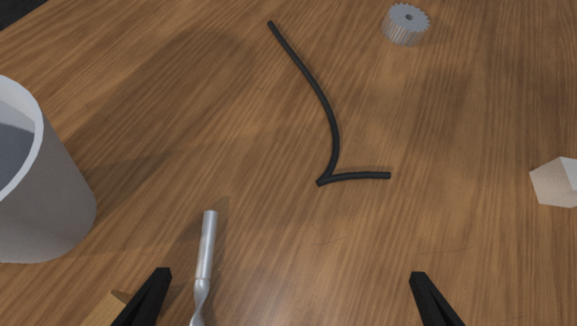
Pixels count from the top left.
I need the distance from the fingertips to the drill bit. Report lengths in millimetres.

It measures 107 mm.

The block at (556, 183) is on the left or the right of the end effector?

For the block at (556, 183), it's right.

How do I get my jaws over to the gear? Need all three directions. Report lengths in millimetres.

The gear is 115 mm to the right, 38 mm up and 277 mm forward.

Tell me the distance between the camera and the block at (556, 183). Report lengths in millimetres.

I'd say 244 mm.

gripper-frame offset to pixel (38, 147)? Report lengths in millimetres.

Go 103 mm to the left, 21 mm up and 43 mm forward.

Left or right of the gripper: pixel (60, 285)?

Pretty sure it's left.

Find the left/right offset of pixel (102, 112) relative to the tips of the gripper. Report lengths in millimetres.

Maybe 147 mm to the left.

